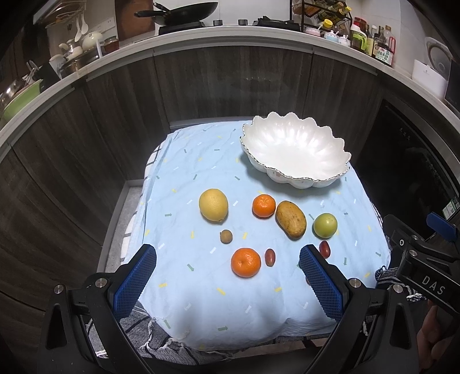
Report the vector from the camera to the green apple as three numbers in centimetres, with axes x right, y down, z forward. (17.5, 5.6, 28.1)
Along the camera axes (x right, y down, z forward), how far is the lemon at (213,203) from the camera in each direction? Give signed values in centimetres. (-2.6, 1.4, 30.8)
